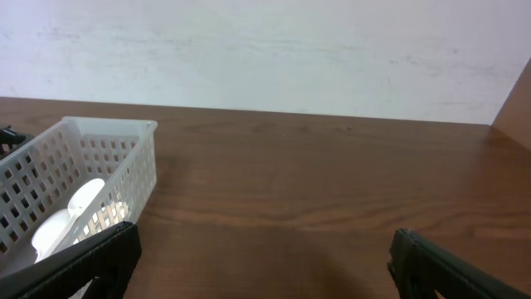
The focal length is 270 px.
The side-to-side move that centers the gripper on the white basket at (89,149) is 233 mm left.
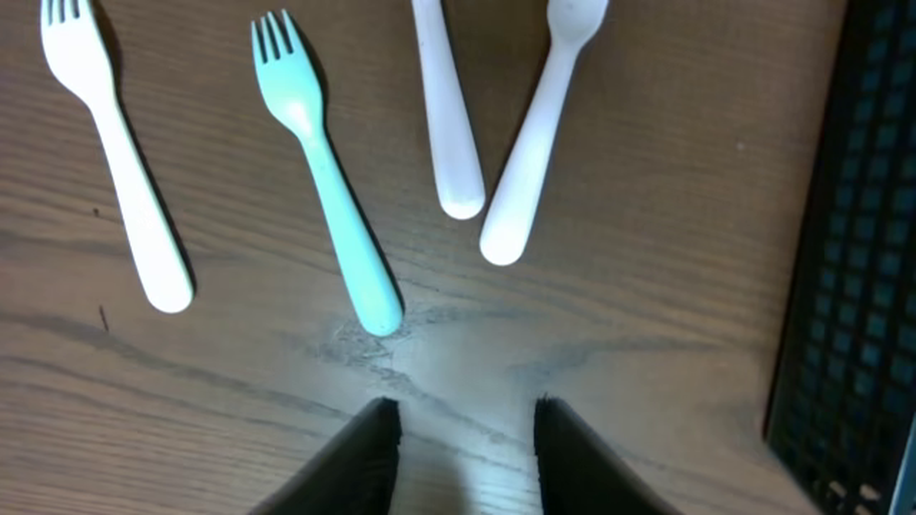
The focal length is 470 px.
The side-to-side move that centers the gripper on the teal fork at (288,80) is 77 mm left.
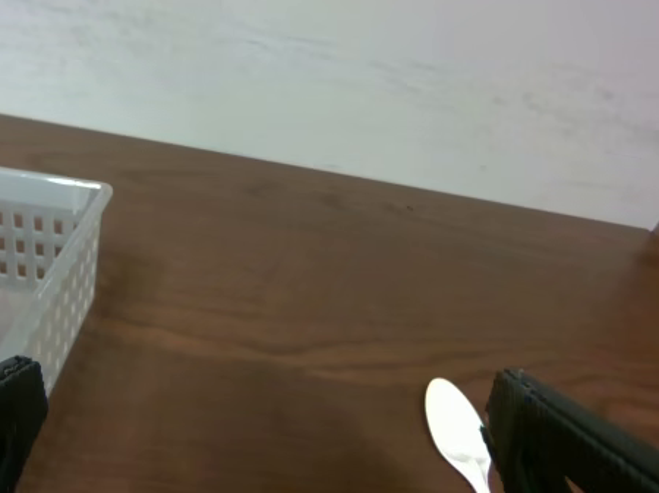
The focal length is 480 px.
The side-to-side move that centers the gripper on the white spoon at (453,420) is 124 mm right.
